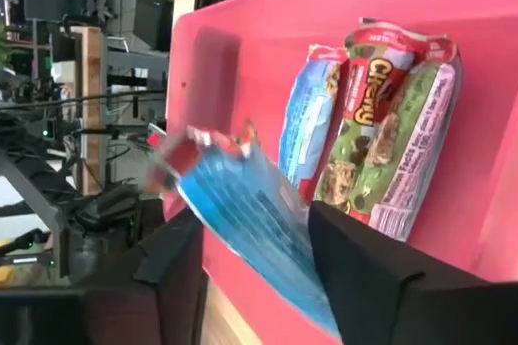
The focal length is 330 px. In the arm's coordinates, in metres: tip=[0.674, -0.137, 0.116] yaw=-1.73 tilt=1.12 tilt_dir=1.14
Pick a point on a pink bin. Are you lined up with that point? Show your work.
Pink bin: at (484, 228)
Spot straight below the gripper: (420, 193)
Offset right in the image ≈ 0.018 m
Offset up in the image ≈ -0.014 m
Image right, in the arm's axes = (cos(yaw), sin(yaw)) = (cos(-1.73), sin(-1.73)) = (-0.159, -0.987)
Image up, in the arm's axes = (-sin(yaw), cos(yaw)) = (0.987, -0.159)
Move = offset right × image right + offset up × image up = 0.018 × (-0.159, -0.987) + (-0.014) × (0.987, -0.159) = (-0.017, -0.016) m
Goal = tip + move = (0.674, -0.137) + (-0.017, -0.016) = (0.657, -0.153) m
Distance to move = √((-0.017)² + (-0.016)²) = 0.023 m
Lined up (within 0.02 m)? 0.023 ≥ 0.02, so no
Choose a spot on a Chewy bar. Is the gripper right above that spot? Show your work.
Chewy bar: at (315, 89)
Spot straight below the gripper: (420, 193)
Offset right in the image ≈ -0.072 m
Offset up in the image ≈ 0.053 m
Image right, in the arm's axes = (cos(yaw), sin(yaw)) = (cos(-1.73), sin(-1.73)) = (-0.159, -0.987)
Image up, in the arm's axes = (-sin(yaw), cos(yaw)) = (0.987, -0.159)
Move = offset right × image right + offset up × image up = -0.072 × (-0.159, -0.987) + 0.053 × (0.987, -0.159) = (0.064, 0.063) m
Goal = tip + move = (0.674, -0.137) + (0.064, 0.063) = (0.738, -0.074) m
Distance to move = √(0.064² + 0.063²) = 0.090 m
Lined up (within 0.02 m)? 0.090 ≥ 0.02, so no
